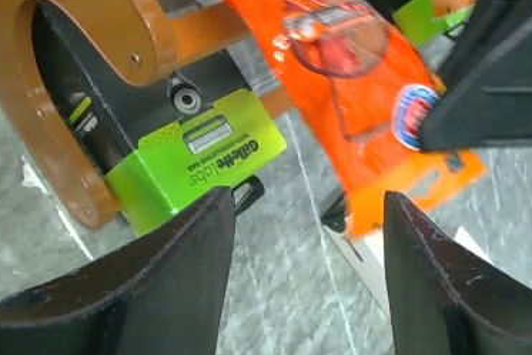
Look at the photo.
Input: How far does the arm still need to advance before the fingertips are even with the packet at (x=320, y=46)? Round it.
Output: Something like 3in.
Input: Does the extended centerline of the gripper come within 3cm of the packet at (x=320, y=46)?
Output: Yep.
